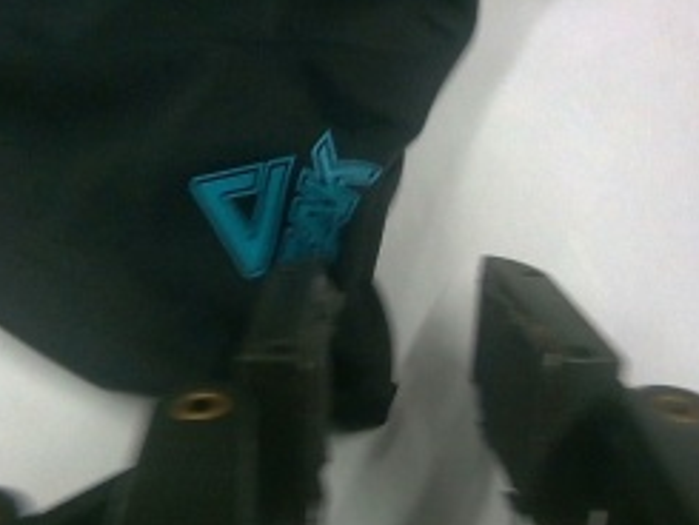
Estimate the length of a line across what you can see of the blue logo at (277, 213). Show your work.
True span ~ 3.0 cm
Opposite edges: (219, 234), (378, 179)
Span in the image = sqrt((378 - 219)**2 + (234 - 179)**2) = 168 px
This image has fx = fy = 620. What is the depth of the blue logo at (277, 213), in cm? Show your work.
Distance = focal length * true span / span in the image = 620 * 3.0 / 168 = 11.1 cm
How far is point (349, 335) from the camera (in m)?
0.10
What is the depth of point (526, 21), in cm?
14.7
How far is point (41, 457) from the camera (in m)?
0.11
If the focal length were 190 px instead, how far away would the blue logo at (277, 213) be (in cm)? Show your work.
Distance = focal length * true span / span in the image = 190 * 3.0 / 168 = 3.4 cm
